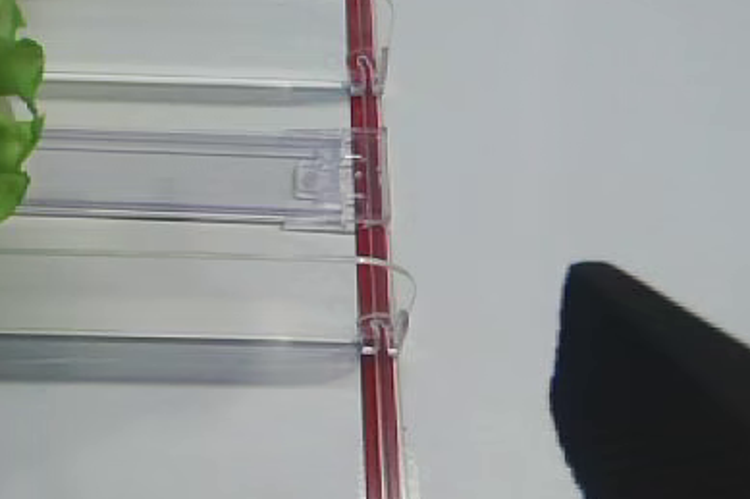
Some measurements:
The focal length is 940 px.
Operator: In the eye-in-hand camera, how far vertically is the red strip from the gripper's approach line? Round it.
Robot: You need 5 inches down.
Operator: What is the depth gap between the gripper fingertips and the red strip, along the approach direction only? Round it.
Robot: 6 inches from the fingertips.
Operator: left/right distance from the fingertips to the red strip
Round it.
Robot: Estimate: 2 inches right.
